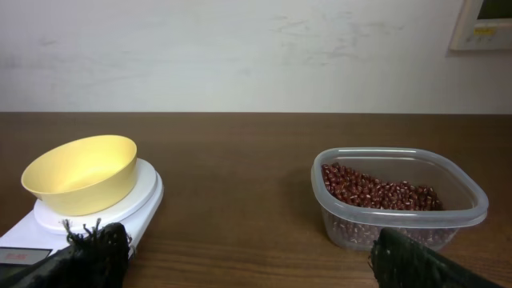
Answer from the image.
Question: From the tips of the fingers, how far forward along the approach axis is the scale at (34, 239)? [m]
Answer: 0.140 m.

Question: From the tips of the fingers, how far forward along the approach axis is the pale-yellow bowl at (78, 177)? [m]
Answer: 0.219 m.

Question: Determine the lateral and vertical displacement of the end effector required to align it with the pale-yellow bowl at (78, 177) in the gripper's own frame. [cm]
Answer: Left by 23.4 cm, then down by 11.1 cm.

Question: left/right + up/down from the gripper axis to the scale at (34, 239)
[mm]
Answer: Left by 241 mm, then down by 142 mm.

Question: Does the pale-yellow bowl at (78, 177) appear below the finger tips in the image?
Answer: No.

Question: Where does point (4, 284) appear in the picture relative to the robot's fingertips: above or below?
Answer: Below.

